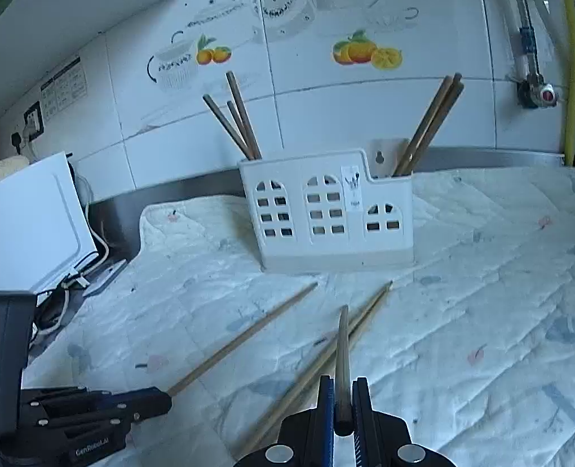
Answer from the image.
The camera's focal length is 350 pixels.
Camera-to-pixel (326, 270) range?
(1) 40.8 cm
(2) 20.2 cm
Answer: (1)
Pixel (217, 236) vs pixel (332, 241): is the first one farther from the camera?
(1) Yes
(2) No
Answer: (1)
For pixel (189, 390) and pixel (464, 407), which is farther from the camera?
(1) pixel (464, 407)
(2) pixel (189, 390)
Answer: (2)
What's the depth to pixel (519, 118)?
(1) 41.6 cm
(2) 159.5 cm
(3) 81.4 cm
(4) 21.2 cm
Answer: (1)
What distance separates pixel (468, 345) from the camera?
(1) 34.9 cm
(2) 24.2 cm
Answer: (2)
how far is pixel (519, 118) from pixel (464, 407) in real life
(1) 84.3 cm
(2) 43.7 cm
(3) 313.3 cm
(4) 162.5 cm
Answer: (2)
